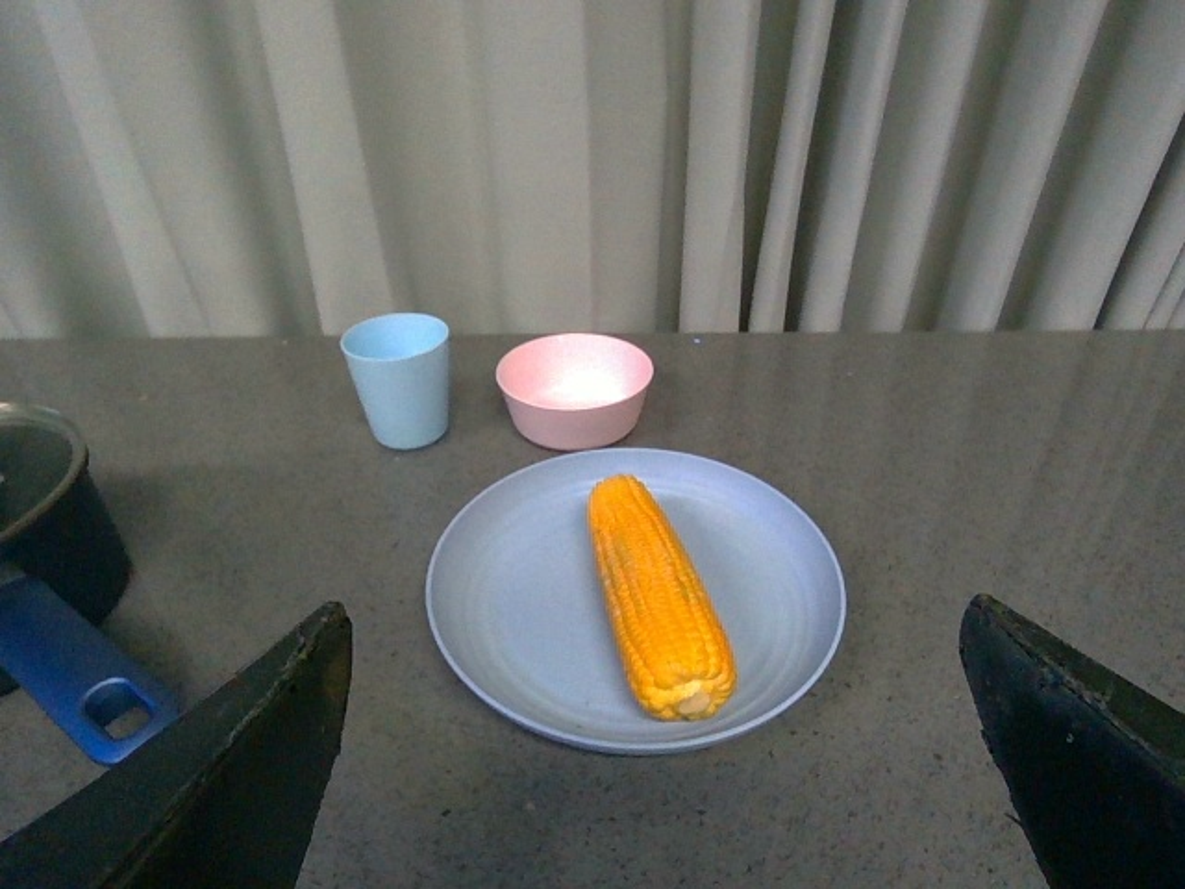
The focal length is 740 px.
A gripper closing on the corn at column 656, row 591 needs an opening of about 4.8 centimeters.
